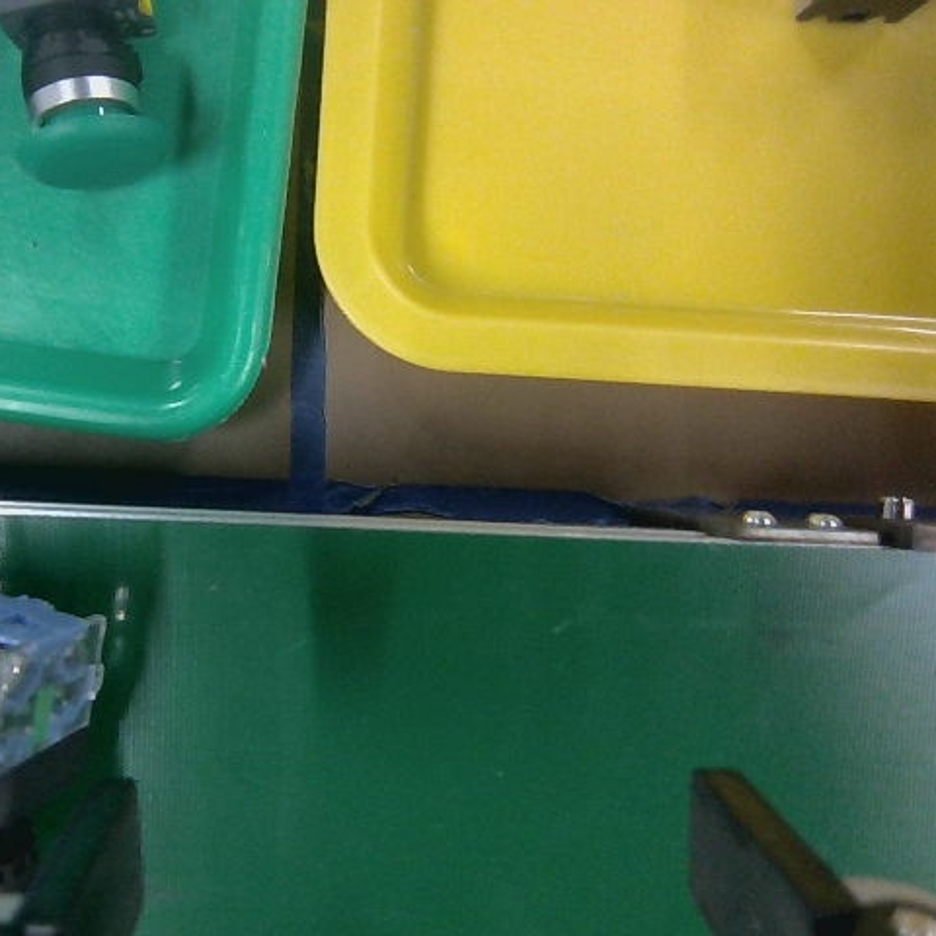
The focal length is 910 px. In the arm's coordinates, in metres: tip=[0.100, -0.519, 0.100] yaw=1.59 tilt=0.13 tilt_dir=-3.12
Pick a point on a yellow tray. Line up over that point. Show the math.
Yellow tray: at (702, 194)
Where the gripper would land: (397, 739)
Offset right in the image ≈ 0.092 m
Offset up in the image ≈ 0.133 m
Image right, in the arm's axes = (cos(yaw), sin(yaw)) = (cos(1.59), sin(1.59)) = (-0.019, 1.000)
Image up, in the arm's axes = (-sin(yaw), cos(yaw)) = (-1.000, -0.019)
Move = offset right * image right + offset up * image up = 0.092 * (-0.019, 1.000) + 0.133 * (-1.000, -0.019) = (-0.135, 0.089) m
New position = tip + move = (0.100, -0.519) + (-0.135, 0.089) = (-0.035, -0.430) m
Length of the move = sqrt((-0.135)^2 + 0.089^2) = 0.162 m
Lined up before moving (within 0.02 m)? 0.162 >= 0.02, so no
